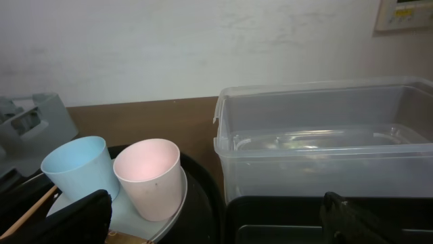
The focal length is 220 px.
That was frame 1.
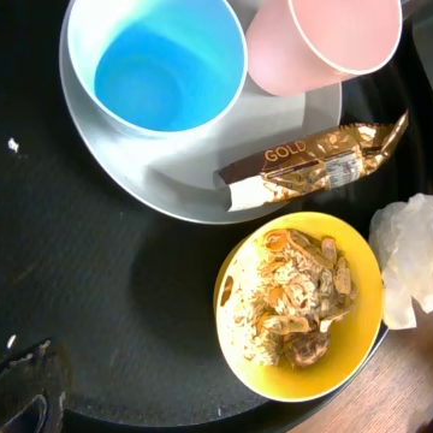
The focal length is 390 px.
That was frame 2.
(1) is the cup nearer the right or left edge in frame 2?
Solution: right
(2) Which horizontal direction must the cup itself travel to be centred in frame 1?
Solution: right
